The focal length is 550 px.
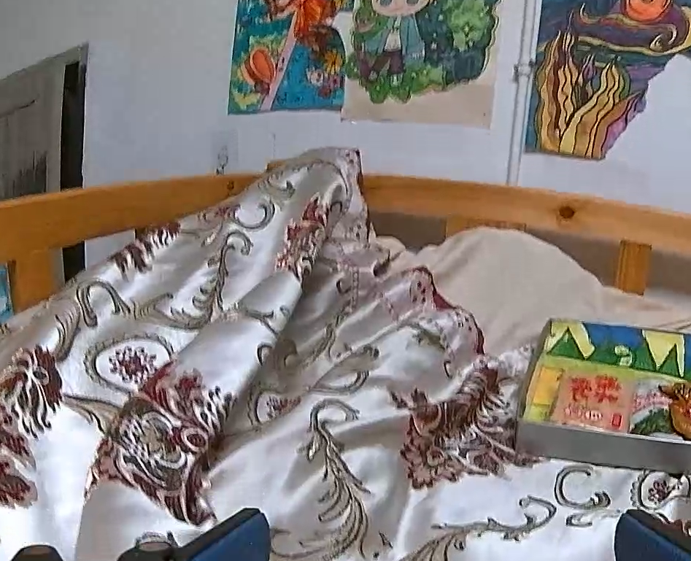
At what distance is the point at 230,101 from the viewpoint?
1.019 meters

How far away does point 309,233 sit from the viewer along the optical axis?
1.916 ft

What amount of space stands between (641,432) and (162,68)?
1.128 m

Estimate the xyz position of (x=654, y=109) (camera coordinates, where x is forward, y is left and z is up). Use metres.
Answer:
(0.707, -0.454, 0.287)

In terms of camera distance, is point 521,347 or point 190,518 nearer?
point 190,518

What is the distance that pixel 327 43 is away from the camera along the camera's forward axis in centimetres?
91.4

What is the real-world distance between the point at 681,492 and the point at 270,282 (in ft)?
1.319

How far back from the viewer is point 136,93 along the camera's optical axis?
3.696ft

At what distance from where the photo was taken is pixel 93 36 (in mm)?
1164

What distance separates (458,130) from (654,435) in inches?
23.42

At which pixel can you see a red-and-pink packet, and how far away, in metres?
(591,404), 0.441 metres

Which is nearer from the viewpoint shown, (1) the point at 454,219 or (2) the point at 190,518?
(2) the point at 190,518

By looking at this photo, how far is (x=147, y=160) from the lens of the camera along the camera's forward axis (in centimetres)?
113.9

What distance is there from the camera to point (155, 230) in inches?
22.62

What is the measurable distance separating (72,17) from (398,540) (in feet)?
4.863

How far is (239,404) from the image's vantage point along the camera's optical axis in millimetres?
436

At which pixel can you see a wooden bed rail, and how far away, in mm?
(586, 220), 723 mm

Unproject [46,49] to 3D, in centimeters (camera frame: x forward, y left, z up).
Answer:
(125.3, 85.5, 67.7)

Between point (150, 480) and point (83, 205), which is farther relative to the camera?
point (83, 205)
